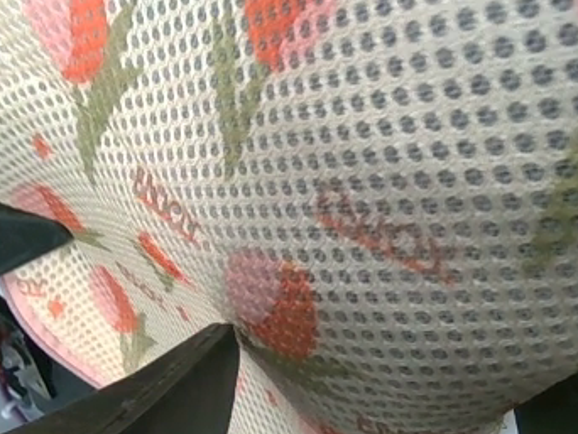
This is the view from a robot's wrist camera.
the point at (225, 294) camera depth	138 mm
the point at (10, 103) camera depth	171 mm
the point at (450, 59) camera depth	81 mm
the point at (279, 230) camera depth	114 mm
